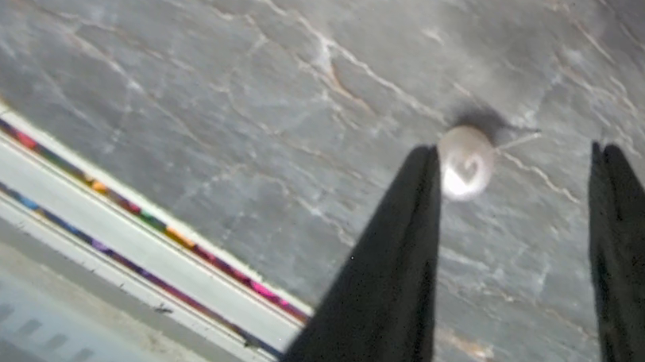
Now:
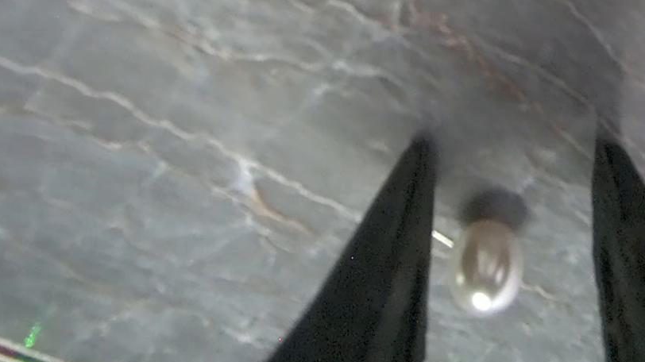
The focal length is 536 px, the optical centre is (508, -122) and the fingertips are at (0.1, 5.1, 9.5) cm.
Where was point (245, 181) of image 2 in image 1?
[324, 58]
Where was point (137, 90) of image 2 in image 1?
out of view
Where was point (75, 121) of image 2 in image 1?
out of view
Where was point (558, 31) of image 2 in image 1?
out of view
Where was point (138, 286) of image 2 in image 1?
[236, 149]
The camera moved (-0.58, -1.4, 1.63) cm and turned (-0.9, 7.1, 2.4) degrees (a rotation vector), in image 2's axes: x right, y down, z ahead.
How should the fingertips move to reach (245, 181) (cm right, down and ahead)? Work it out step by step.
In image 1: (324, 58)
Lens distortion: small
Without the rotation = (324, 58) rotated by (0.9, -7.1, -2.4) degrees = (255, 67)
Shift in y = 67 - 181 = -114 px
Pixels from centre = 67 - (-122) = 189 px
Depth = (focal length · move down - pixels from centre · move ahead) / shift = (536 · (-1.4) - 189 · 1.63) / (-114) = (-750.4 - 308.07) / (-114) = -1058.47 / (-114) = 9.3 cm
Right of the camera ≈ -4.6 cm
Down from the camera ≈ 4.9 cm
From the fingertips = (right, down, depth) - fingertips = (-4.6, 4.9, 9.3) - (0.1, 5.1, 9.5) = (-4.7, -0.2, -0.2) cm
Would closing now pinch that exact spot? maybe
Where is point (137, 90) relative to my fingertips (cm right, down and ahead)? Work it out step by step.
In image 1: out of view, so can't triangulate
Depth by eye ≈ 8.7 cm
Right of the camera ≈ -6.0 cm
Down from the camera ≈ 3.2 cm
From the fingertips = (right, down, depth) - fingertips = (-6.0, 3.2, 8.7) - (0.1, 5.1, 9.5) = (-6.1, -1.9, -0.8) cm
Would closing now pinch that exact spot? no
